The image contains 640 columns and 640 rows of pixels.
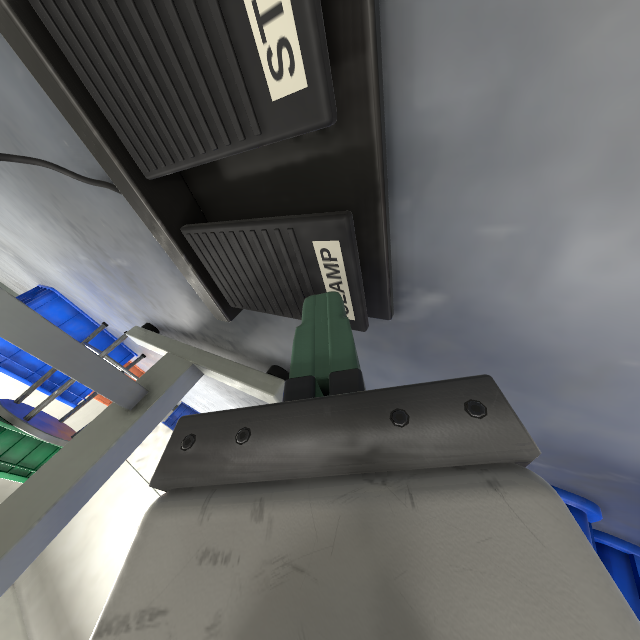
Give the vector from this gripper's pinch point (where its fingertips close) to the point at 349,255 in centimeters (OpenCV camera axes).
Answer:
(1.4, -4.1, 1.7)

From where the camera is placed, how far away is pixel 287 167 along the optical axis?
0.545 feet

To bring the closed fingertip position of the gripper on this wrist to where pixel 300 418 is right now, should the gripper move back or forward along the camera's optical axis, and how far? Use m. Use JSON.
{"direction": "back", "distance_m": 0.067}

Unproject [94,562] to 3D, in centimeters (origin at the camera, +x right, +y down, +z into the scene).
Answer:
(-298.9, 321.4, 302.8)

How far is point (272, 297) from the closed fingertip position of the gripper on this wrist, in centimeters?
10.4

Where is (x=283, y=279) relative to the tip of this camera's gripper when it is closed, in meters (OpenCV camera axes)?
(-0.036, -0.034, 0.062)

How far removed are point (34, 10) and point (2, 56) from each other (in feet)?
0.687

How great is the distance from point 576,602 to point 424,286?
0.603 ft

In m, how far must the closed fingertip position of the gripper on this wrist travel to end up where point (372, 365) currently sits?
0.207

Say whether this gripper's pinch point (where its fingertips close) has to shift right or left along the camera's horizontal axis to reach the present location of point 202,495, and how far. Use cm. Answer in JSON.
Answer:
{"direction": "left", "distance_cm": 3.4}

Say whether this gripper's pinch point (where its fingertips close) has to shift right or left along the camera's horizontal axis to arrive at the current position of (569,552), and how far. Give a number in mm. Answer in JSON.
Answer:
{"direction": "right", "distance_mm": 34}

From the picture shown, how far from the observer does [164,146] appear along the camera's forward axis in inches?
6.08

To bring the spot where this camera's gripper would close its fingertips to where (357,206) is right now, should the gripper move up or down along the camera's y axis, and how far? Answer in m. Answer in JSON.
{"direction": "up", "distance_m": 0.080}

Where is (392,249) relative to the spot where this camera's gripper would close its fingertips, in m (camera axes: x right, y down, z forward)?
(0.054, -0.057, 0.054)

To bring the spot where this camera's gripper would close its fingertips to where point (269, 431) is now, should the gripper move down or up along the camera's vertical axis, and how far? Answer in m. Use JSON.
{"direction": "down", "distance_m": 0.032}

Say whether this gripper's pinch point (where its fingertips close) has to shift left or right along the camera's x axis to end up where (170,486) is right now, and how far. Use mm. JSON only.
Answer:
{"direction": "left", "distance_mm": 45}

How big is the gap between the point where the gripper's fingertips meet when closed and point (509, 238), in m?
0.126

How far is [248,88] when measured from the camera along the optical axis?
0.109m

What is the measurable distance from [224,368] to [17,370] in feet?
4.885

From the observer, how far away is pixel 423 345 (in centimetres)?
24.4
